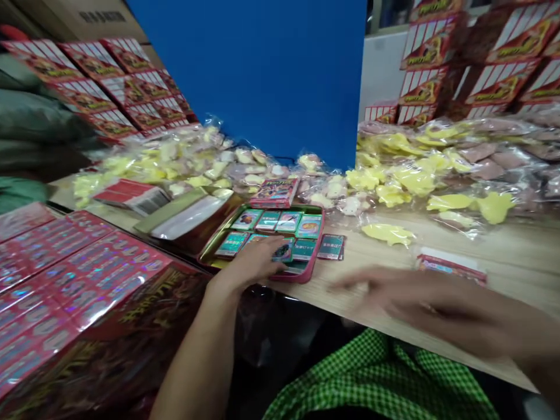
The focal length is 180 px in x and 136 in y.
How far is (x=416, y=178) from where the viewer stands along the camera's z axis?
42.1 cm

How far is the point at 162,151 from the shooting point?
742 millimetres

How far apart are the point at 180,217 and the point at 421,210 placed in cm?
71.3

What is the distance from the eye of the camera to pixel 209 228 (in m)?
0.55

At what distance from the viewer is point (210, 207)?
646 millimetres

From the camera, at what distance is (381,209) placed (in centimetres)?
48.6

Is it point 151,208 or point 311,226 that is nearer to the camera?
point 311,226

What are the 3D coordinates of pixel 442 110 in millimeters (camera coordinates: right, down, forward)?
(861, -707, 849)

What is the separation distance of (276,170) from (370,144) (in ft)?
1.15

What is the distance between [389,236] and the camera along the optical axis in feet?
1.28

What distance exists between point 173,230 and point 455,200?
774mm

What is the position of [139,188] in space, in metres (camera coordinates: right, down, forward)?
(-0.413, -0.086, 0.631)

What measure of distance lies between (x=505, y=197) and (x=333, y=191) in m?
0.44

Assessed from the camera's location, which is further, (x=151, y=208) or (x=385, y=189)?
(x=151, y=208)

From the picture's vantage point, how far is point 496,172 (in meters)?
0.39

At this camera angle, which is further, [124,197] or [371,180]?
[124,197]

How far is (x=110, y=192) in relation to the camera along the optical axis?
2.223ft

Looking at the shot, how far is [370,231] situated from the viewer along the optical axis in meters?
0.41

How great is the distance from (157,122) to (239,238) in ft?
4.80

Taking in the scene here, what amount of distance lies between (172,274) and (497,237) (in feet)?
2.15

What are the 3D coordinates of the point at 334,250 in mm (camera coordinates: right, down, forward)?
(131, 128, 417)
